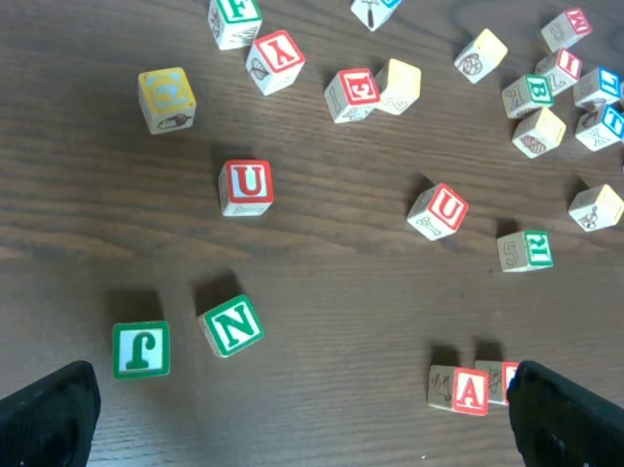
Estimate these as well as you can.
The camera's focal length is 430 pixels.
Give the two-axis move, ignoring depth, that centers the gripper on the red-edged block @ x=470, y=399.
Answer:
Right: 121 millimeters, down: 164 millimeters
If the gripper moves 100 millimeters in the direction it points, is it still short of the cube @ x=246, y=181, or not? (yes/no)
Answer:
Yes
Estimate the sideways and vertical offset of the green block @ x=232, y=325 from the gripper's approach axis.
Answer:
Left: 40 millimeters, down: 88 millimeters
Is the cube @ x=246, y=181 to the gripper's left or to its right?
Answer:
Left
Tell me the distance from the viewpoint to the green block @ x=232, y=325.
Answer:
~256 millimeters
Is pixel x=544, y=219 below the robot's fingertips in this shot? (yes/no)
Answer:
No
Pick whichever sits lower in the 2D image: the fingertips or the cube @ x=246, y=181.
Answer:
The fingertips
